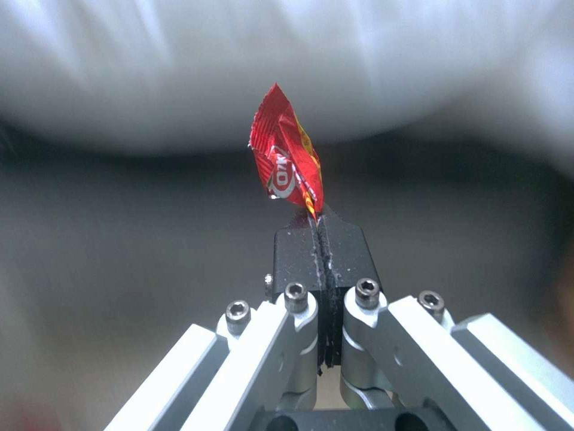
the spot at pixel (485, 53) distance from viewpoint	26.8 centimetres.
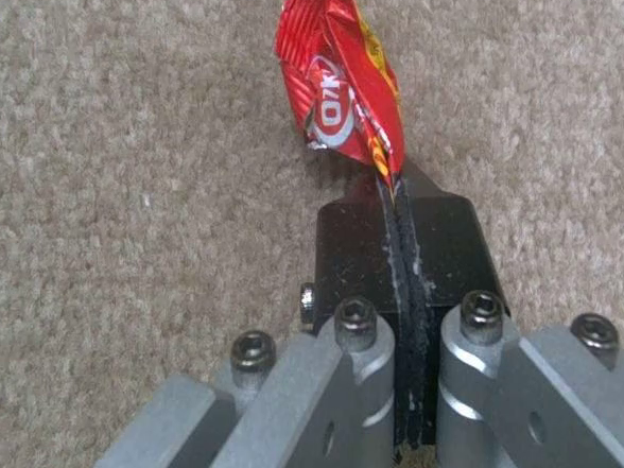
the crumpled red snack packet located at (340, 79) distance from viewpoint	11.4 centimetres.
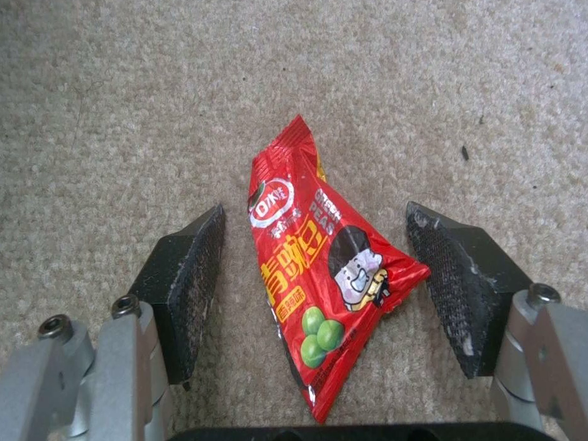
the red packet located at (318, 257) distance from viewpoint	12.3 centimetres.
